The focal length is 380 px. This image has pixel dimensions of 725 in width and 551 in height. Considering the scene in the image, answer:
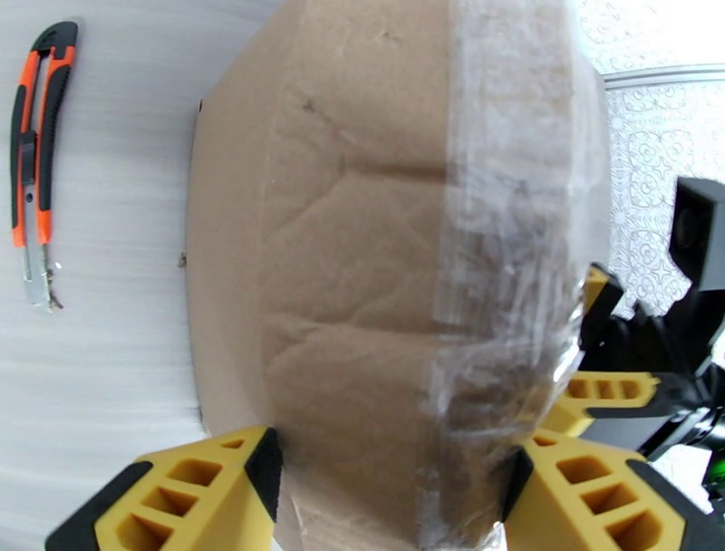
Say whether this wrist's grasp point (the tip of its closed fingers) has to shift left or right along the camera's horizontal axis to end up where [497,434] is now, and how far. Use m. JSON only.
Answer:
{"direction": "right", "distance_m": 0.021}

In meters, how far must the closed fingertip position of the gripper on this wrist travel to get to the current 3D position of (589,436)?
0.079

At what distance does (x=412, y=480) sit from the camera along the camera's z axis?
0.066 meters

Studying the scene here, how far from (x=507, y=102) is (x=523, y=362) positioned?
4.7cm

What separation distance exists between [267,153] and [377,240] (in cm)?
3.9

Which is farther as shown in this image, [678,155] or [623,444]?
[678,155]

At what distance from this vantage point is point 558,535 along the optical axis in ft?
0.163

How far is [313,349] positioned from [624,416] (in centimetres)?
11.2

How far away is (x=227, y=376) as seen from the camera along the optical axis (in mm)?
130

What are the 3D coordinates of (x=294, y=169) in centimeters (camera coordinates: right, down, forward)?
(-1.8, -1.9, 7.7)

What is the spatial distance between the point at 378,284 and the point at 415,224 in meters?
0.013

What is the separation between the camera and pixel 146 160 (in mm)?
199

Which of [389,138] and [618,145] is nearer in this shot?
[389,138]

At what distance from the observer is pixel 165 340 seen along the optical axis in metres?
0.215

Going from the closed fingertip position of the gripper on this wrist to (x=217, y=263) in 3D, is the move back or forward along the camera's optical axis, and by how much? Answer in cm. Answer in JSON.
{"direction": "forward", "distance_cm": 4.1}

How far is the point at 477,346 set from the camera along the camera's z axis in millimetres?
64

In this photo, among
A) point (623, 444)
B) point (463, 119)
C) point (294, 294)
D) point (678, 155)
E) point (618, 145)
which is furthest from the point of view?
point (618, 145)

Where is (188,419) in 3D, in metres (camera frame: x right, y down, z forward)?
(-0.135, 0.109, 0.225)

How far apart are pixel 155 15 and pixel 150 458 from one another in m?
0.269

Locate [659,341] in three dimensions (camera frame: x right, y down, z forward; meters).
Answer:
(0.136, 0.038, 0.144)

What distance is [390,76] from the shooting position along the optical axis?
0.063m

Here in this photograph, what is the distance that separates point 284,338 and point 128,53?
0.235 meters

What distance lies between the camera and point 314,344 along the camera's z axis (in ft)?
0.248

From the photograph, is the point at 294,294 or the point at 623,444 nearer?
the point at 294,294

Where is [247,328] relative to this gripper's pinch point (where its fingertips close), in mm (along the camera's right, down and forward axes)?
(-38, -31, 8)

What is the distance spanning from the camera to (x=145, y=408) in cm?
20.5

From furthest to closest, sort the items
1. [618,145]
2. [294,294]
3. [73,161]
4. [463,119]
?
[618,145] → [73,161] → [294,294] → [463,119]
